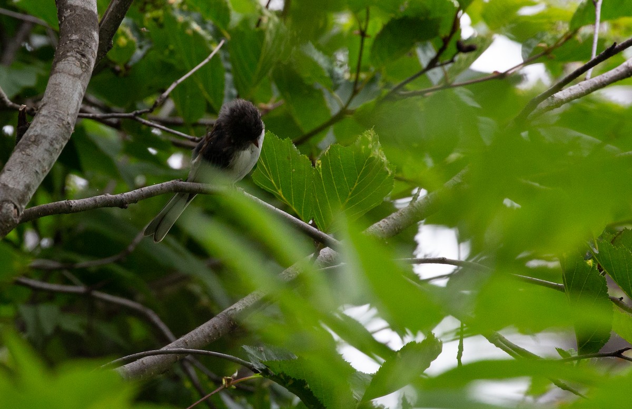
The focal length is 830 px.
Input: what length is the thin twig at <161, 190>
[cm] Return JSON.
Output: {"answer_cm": 26.4}
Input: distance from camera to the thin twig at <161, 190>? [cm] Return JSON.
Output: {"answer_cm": 74.5}
